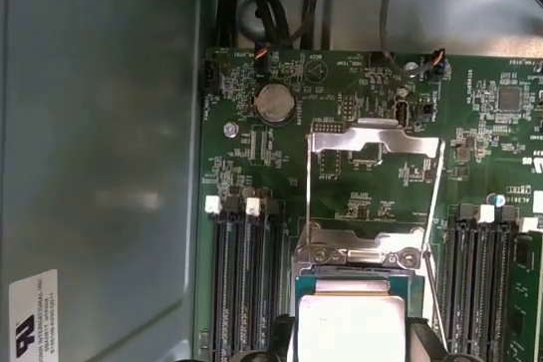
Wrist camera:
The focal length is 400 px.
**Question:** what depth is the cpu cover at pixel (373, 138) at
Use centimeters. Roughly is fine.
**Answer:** About 18 cm

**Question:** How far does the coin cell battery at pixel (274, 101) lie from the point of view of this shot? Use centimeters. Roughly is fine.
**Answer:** About 20 cm

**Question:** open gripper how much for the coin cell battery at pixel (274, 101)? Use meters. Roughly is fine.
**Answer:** About 0.02 m

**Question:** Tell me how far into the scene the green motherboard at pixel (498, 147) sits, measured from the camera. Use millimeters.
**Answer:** About 205 mm

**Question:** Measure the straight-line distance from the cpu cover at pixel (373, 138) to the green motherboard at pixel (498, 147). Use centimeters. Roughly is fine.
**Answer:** About 8 cm

